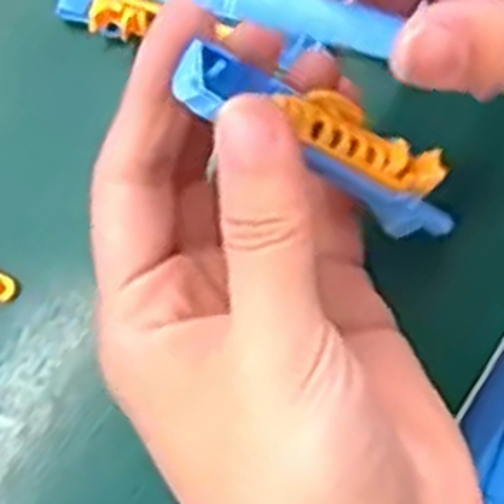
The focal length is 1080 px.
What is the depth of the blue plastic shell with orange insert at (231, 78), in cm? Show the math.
Endpoints: (179, 60), (453, 229)
Actual size ~ 7.3 cm
Size in pixels = sqrt((453 - 179)**2 + (229 - 60)**2) = 322 px
Distance from the camera = focal length * actual size / size in pixels = 1080 * 7.3 / 322 = 24.5 cm
